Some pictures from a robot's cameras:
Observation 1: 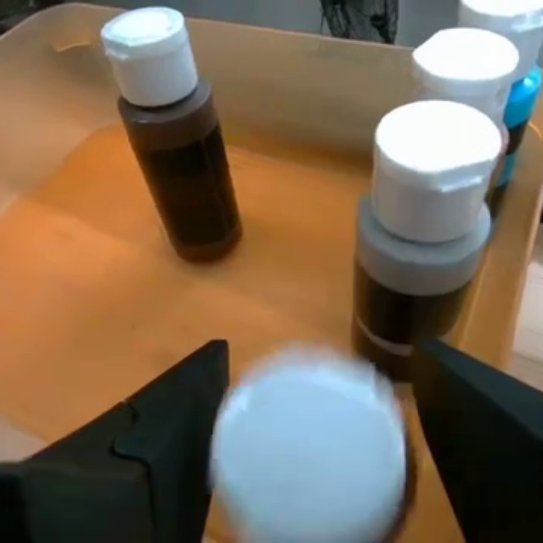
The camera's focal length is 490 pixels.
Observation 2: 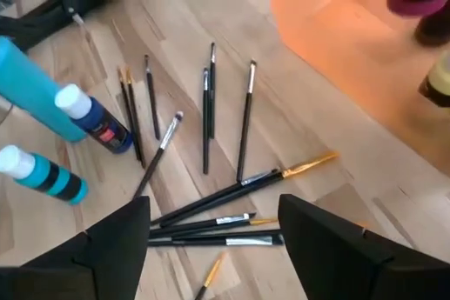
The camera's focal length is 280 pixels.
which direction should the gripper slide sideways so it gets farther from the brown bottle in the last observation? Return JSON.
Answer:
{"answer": "left"}
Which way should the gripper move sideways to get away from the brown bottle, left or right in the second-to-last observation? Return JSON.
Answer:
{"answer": "right"}
